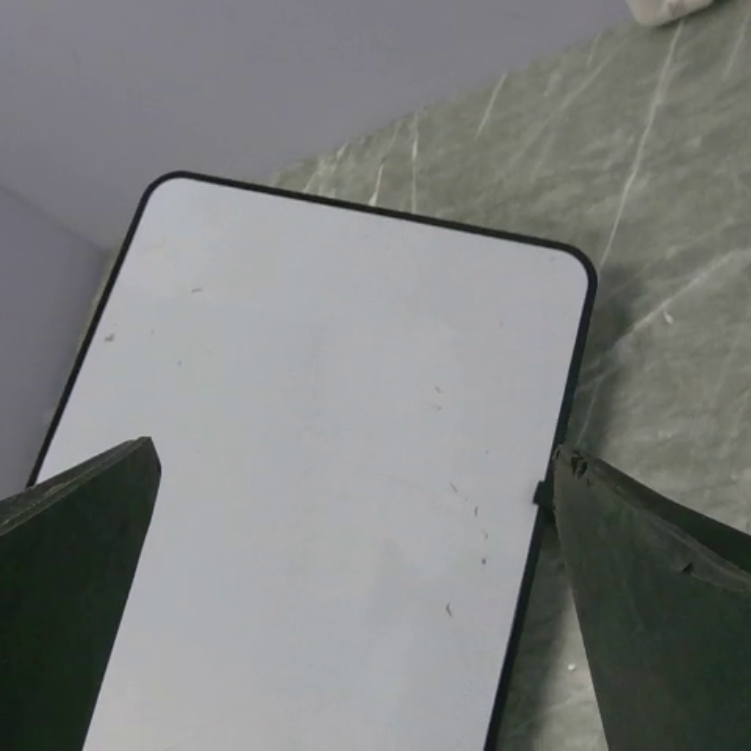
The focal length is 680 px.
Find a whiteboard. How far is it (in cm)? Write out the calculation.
Position in the image: (334, 343)
Opposite edges: (47, 444), (536, 538)
Apparent size = √((536 − 47)² + (538 − 444)²) = 498 px
Real size ≈ 29.4 cm
Distance from the camera = focal length × real size / apparent size = 680 × 29.4 / 498 = 40.1 cm
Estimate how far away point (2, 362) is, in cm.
87.0
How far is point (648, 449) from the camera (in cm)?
37.3
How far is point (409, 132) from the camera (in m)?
0.623
